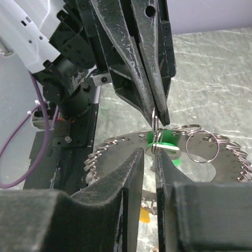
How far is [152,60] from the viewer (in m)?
0.15

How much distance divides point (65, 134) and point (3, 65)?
0.36 meters

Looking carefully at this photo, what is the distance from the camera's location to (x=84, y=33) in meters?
0.28

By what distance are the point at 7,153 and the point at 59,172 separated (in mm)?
132

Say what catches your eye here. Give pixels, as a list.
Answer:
- keyring [242, 154]
- yellow key [144, 213]
- green key [166, 137]

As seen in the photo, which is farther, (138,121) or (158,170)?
(138,121)

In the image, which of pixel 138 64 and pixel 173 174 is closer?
pixel 173 174

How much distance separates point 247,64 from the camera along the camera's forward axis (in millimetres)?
530

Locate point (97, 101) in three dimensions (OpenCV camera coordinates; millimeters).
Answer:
(-64, -57, 546)

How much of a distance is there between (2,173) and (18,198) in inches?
19.55

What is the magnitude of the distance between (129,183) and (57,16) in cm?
26.5

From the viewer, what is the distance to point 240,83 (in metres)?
0.50

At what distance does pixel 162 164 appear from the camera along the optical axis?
0.11 metres

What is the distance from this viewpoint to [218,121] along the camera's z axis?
0.45m

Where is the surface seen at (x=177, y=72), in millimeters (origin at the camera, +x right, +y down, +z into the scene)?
(128, -134, 555)

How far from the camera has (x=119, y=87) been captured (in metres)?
0.21

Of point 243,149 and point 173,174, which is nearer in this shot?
point 173,174

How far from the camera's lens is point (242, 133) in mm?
421
